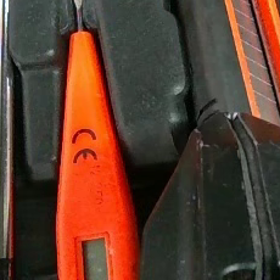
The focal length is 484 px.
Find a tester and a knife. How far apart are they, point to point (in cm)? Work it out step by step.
Tester: pixel (94, 228), depth: about 10.1 cm
Knife: pixel (230, 9), depth: about 11.8 cm
Gap across the image: about 5.8 cm
Depth gap = 11.8 - 10.1 = 1.7 cm
Distance = sqrt(gap across the image^2 + depth gap^2) = sqrt(5.8^2 + 1.7^2) = 6.0 cm
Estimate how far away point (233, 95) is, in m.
0.11
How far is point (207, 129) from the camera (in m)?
0.09
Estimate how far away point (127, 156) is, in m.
0.11
